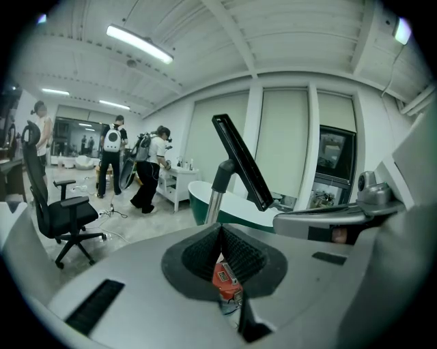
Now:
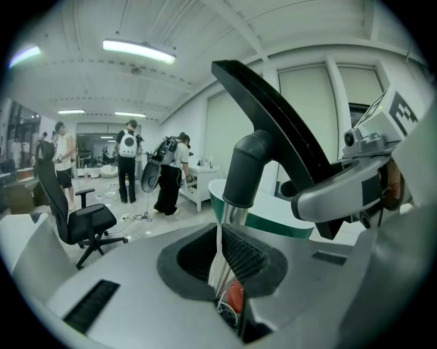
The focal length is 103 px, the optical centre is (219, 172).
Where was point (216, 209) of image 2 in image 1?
[194, 209]
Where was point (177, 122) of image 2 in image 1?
[161, 119]
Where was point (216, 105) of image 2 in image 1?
[202, 110]
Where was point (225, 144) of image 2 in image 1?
[206, 149]
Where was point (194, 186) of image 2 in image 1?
[173, 186]
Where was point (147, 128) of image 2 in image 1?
[129, 121]
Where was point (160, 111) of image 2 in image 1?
[145, 106]
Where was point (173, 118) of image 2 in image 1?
[157, 115]
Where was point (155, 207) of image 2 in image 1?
[132, 204]
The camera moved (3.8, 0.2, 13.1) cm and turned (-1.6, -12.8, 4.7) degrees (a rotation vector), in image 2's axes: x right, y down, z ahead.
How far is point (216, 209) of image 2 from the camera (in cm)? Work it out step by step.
Same point in image 1: (194, 209)
Lens distortion: small
Corrected for the turn = (194, 209) rotated by (1.6, 12.8, -4.7) degrees = (220, 206)
Shift in x = 220 - 216 = 4 px, too small to triangulate
Estimated depth ~ 106.2 cm
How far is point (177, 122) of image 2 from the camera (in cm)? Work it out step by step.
Same point in image 1: (161, 119)
Lens distortion: too large to triangulate
Estimated depth ~ 326.6 cm
